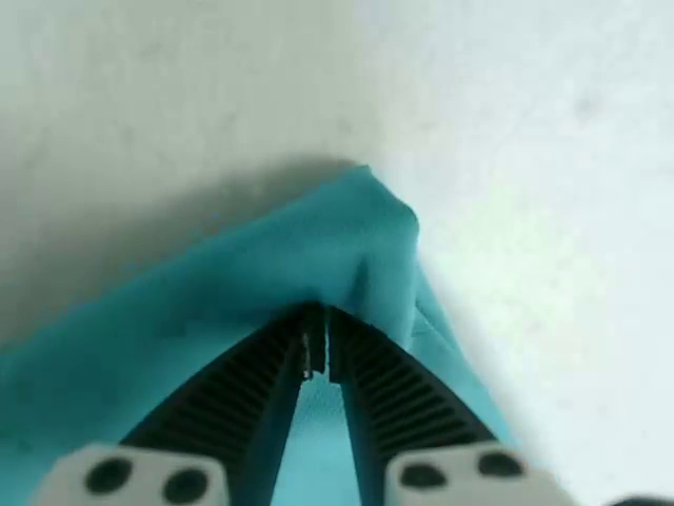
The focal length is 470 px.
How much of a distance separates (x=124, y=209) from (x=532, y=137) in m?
0.121

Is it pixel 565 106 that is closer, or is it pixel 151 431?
pixel 151 431

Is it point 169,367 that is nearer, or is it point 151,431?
point 151,431

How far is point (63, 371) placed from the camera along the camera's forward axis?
13.3 cm

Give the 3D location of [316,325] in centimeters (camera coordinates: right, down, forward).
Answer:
(-0.8, 1.9, 12.7)

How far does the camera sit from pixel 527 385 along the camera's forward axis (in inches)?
6.26

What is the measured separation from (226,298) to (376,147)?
6.1 cm

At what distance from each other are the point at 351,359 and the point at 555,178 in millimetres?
86

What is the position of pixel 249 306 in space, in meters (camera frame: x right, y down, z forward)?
(-0.028, 0.015, 0.134)

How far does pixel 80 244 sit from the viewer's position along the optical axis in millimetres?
136

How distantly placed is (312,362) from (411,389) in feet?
0.121

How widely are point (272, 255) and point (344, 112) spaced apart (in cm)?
4.6

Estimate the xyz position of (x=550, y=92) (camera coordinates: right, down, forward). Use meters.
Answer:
(0.059, -0.047, 0.140)

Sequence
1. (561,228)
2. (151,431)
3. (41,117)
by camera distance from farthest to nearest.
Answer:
1. (561,228)
2. (41,117)
3. (151,431)

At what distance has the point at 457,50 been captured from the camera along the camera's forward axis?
135 millimetres

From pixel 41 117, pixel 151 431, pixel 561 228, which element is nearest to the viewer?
pixel 151 431

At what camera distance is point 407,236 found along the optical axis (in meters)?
0.129

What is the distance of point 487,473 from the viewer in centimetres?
7.4

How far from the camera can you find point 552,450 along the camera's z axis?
0.165 metres

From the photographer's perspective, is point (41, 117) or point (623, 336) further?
point (623, 336)

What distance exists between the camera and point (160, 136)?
13.2 cm

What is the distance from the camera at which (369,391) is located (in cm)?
9.9

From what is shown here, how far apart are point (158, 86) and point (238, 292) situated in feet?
0.195
